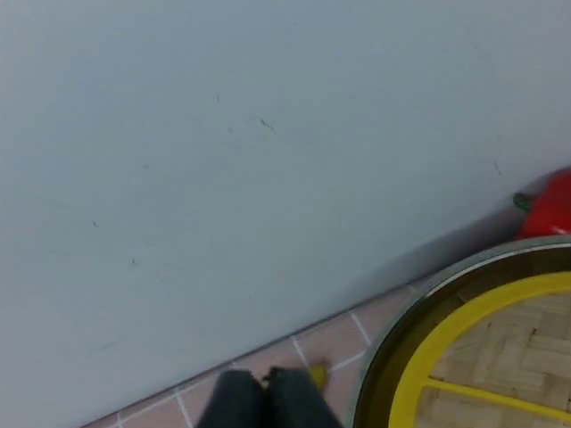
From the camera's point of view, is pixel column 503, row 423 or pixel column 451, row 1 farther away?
pixel column 503, row 423

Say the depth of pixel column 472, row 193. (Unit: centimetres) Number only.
53.0

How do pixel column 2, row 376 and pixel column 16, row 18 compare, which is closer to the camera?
pixel column 16, row 18

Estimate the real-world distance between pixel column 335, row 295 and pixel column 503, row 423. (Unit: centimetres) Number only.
16.3

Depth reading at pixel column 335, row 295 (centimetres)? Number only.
57.7

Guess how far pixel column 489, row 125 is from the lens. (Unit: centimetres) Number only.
47.3

